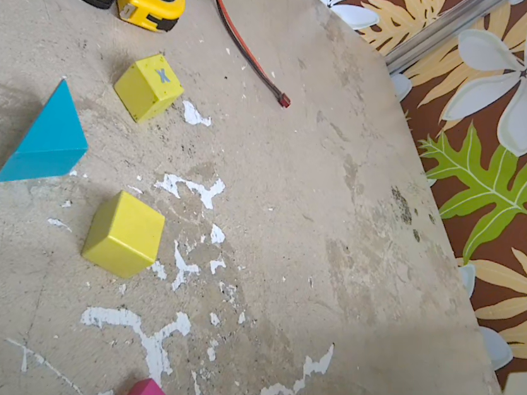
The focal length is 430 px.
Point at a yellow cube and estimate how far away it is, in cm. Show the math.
Location: (127, 225)
Endpoints: (107, 269), (143, 203)
Size in pixels = √((143 - 107)² + (269 - 203)²) = 75 px
Physical size ≈ 3.9 cm
Depth = focal length × physical size / size in pixels = 430 × 3.9 / 75 = 22.4 cm
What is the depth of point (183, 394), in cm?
24.8
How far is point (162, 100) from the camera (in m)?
0.282
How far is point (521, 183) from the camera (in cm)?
70.7
